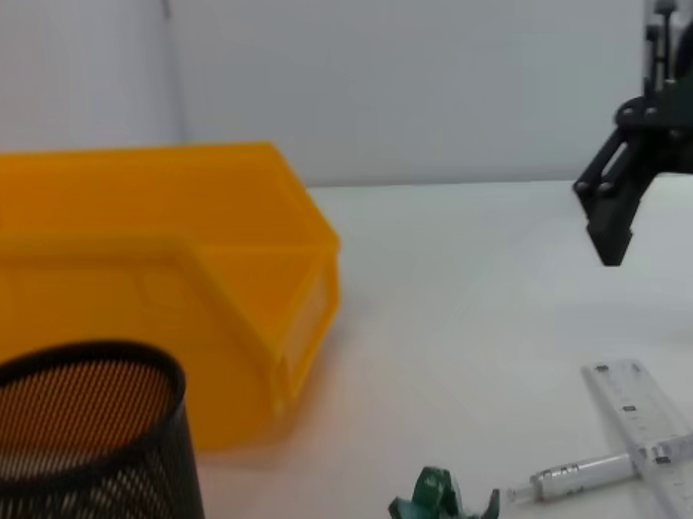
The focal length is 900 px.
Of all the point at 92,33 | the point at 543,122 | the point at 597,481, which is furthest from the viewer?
the point at 543,122

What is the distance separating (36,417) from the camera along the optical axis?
32.1 cm

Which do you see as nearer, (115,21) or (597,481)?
(597,481)

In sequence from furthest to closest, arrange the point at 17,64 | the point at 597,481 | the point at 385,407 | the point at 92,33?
the point at 92,33
the point at 17,64
the point at 385,407
the point at 597,481

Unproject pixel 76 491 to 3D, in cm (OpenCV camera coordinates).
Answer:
(-7.6, 6.5, 25.5)

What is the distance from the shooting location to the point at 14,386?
0.32 meters

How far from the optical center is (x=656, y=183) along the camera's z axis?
0.73 m

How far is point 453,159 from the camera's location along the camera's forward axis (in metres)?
0.79

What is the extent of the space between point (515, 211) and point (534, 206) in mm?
17

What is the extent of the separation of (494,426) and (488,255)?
0.21 m

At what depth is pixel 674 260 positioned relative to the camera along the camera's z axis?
59.1 centimetres

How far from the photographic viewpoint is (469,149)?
786 mm

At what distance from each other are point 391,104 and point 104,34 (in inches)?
9.75

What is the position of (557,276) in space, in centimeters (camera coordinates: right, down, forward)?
(13.4, 1.1, 58.7)

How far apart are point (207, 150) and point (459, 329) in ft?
0.58

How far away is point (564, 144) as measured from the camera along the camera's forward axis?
0.77 meters

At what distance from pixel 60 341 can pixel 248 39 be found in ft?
1.44

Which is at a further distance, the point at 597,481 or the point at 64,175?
the point at 64,175

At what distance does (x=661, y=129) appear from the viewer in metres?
0.34

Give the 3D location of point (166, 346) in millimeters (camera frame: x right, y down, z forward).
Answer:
(-81, 39, 404)

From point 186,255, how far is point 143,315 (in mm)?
40

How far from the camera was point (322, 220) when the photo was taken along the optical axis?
50.9cm

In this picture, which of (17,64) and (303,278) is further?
(17,64)
